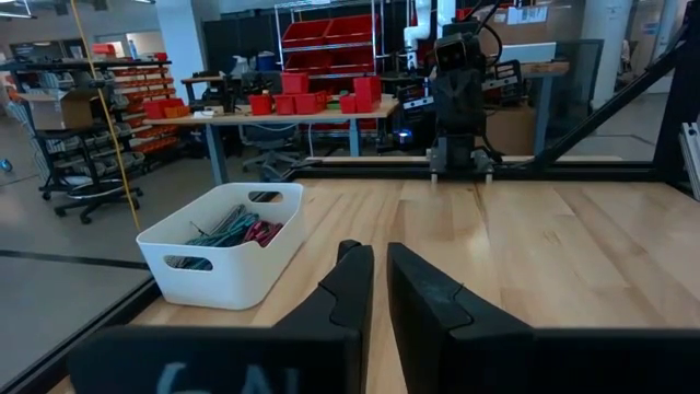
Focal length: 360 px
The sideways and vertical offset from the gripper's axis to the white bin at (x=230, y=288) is 14 centimeters to the left and 16 centimeters down.
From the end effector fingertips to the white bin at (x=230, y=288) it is 31 centimeters.
